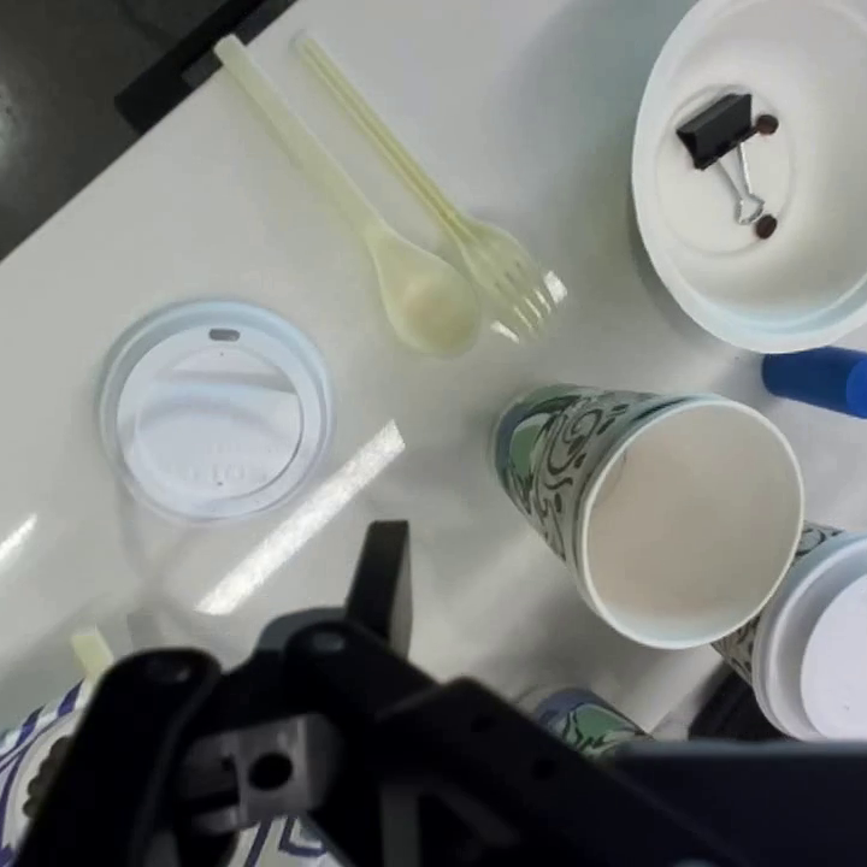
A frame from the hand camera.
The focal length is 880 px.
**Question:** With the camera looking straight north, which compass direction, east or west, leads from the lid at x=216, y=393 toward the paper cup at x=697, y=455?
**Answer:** East.

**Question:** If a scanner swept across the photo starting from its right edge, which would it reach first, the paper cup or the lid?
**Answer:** The paper cup.

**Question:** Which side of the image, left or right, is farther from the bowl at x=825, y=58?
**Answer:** Left.

